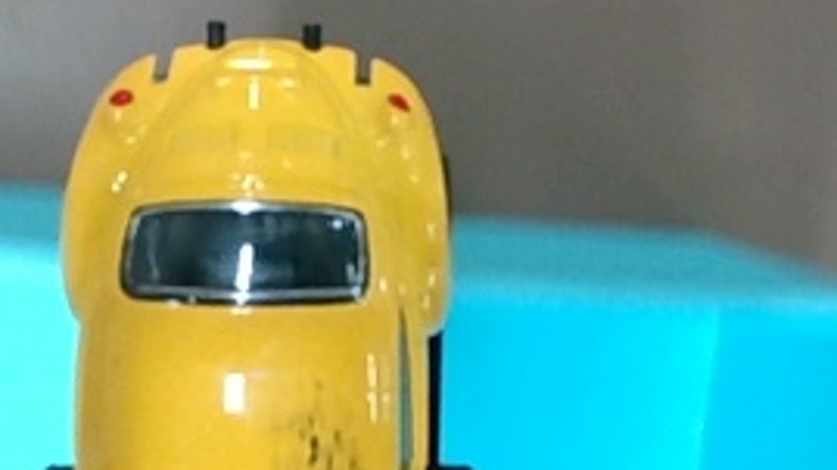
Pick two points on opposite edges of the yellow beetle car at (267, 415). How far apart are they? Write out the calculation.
Actual span: about 3.9 cm
Edge pixels: (79, 415), (427, 415)
Span in pixels = 427 - 79 = 348 px
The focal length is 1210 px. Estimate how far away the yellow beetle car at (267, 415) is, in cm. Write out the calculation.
Depth = focal length * actual span / span in pixels = 1210 * 3.9 / 348 = 13.6 cm
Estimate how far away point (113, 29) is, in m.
0.29
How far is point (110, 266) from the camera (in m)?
0.13
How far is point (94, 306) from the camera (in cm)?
13.3
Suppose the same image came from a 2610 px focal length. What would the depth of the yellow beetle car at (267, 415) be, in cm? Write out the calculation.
Depth = focal length * actual span / span in pixels = 2610 * 3.9 / 348 = 29.2 cm
